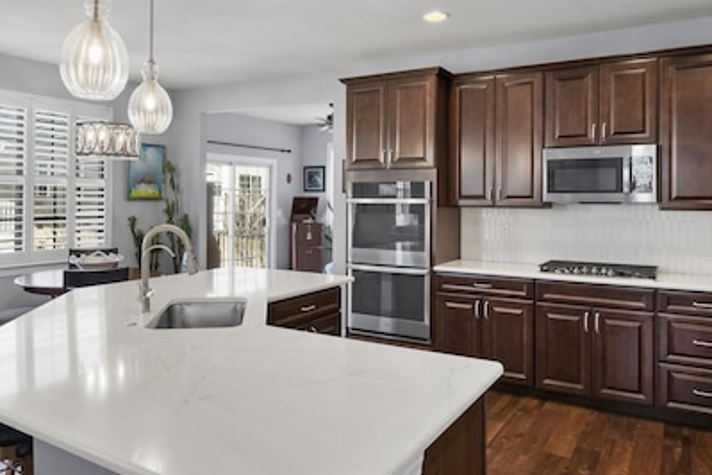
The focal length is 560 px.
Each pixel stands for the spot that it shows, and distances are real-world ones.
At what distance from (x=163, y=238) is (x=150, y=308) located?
406 cm

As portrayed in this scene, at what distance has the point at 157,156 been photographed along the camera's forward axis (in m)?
6.16

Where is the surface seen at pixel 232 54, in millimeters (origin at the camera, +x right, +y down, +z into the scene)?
(-1065, -1582, 4726)

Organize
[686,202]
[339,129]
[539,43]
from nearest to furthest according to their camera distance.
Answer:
1. [686,202]
2. [539,43]
3. [339,129]

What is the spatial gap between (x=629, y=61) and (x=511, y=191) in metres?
1.17

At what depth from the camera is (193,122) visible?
6190mm

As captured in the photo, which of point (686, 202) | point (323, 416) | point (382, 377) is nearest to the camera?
point (323, 416)

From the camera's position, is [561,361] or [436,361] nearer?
[436,361]

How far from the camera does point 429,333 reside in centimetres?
434

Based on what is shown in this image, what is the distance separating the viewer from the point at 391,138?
4.45 meters

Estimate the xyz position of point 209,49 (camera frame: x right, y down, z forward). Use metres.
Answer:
(-1.22, -1.57, 4.55)

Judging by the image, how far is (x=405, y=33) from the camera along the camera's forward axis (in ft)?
13.6

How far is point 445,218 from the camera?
450 centimetres

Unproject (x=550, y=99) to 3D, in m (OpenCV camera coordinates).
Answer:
(1.40, -1.01, 4.04)

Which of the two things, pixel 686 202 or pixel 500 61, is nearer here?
pixel 686 202

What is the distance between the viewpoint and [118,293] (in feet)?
8.95

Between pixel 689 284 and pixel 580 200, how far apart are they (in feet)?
2.81

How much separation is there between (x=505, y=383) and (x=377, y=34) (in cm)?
274

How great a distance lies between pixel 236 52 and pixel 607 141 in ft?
9.86

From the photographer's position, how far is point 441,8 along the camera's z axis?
358 cm

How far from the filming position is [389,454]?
1.08 metres

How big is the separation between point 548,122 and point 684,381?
1.89 meters

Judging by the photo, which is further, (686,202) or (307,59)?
(307,59)
